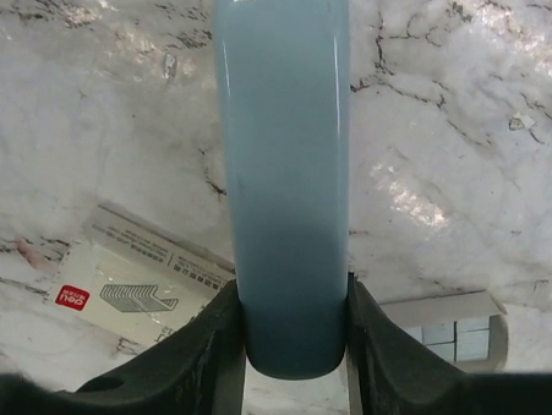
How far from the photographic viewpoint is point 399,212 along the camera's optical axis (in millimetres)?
153

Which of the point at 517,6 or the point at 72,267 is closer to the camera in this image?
the point at 517,6

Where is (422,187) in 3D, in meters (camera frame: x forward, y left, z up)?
(0.149, -0.046, 0.006)

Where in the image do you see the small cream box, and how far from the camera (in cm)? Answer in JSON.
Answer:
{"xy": [129, 279], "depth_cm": 15.0}

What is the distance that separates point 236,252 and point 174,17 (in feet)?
0.208

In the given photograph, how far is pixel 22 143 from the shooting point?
0.148m

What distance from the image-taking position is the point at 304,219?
0.382 ft

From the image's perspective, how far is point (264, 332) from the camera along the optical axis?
0.130 m

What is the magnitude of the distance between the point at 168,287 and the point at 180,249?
0.048ft

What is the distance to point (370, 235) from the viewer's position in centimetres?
15.8

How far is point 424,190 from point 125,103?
0.093 metres

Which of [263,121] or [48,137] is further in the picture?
[48,137]

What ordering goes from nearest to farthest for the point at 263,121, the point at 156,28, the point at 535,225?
the point at 263,121 < the point at 156,28 < the point at 535,225

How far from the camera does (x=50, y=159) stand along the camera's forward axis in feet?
0.493

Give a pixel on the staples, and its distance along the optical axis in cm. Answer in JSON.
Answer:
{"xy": [457, 325], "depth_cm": 16.7}

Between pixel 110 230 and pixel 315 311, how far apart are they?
0.068 metres

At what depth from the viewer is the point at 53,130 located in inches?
5.74

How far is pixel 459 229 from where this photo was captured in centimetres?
15.5

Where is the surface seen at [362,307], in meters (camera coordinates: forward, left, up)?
(0.115, -0.021, -0.024)

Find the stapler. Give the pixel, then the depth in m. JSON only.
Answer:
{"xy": [282, 140], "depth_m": 0.109}
